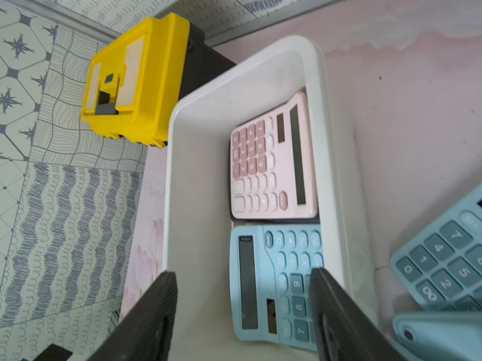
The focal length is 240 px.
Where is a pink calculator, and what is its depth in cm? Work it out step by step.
Pixel: (273, 187)
Opposite edges: (267, 112), (275, 219)
Size in pixels = √((275 - 267)² + (219 - 112)²) = 107 px
Real size ≈ 11.9 cm
Distance = focal length × real size / size in pixels = 240 × 11.9 / 107 = 26.7 cm
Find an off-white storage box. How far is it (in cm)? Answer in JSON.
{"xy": [259, 85], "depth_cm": 24.7}
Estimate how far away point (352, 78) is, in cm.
30.1
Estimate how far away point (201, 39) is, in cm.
36.1
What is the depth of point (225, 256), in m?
0.328
